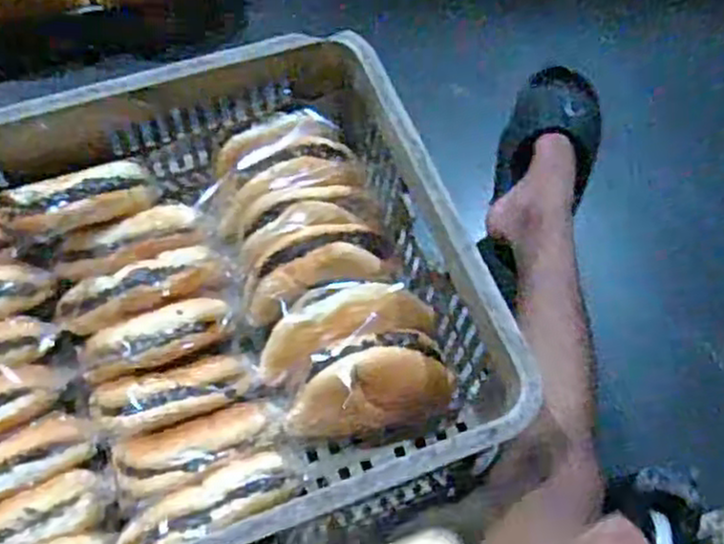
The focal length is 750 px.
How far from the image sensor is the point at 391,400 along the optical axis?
65.2 centimetres

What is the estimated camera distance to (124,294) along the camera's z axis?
662 mm

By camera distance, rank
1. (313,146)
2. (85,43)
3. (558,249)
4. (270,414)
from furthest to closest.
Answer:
(85,43) → (558,249) → (313,146) → (270,414)

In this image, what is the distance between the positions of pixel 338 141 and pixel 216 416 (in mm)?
298

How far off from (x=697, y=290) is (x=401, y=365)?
50.0cm

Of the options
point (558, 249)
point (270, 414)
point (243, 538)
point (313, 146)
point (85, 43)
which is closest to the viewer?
point (243, 538)

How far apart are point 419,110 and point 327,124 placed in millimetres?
372

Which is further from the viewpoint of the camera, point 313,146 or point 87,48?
point 87,48

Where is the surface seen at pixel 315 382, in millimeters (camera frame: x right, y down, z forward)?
(-41, 97, 658)

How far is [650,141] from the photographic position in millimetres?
926

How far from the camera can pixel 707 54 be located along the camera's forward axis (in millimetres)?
836

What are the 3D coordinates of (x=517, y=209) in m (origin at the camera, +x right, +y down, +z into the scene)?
(0.186, -0.074, 0.904)

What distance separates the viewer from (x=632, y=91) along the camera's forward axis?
918 millimetres

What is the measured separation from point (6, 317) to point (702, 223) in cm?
78.5

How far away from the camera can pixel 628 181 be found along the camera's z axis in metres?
0.96

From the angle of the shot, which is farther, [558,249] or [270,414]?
[558,249]

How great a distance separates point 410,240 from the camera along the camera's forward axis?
0.72m

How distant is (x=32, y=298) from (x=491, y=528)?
447 millimetres

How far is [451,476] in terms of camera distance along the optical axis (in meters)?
0.66

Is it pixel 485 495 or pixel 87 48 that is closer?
pixel 485 495

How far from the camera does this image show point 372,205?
0.74m

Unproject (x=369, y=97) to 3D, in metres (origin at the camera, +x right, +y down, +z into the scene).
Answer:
(0.007, -0.167, 0.721)

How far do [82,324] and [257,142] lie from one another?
240 mm
